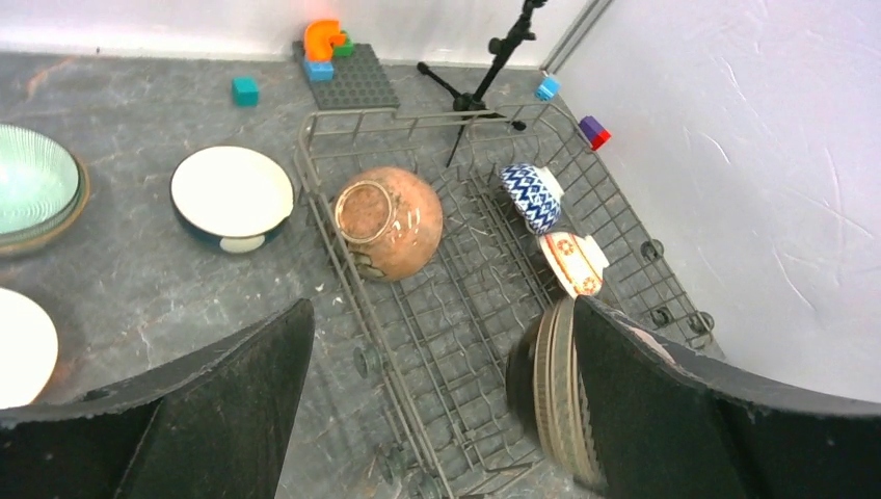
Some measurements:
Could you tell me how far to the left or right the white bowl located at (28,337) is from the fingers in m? 0.310 metres left
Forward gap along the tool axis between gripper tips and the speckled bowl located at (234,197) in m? 0.245 metres
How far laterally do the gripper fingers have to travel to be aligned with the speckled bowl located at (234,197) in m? 0.209 metres left
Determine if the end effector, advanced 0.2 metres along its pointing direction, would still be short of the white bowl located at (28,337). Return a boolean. false
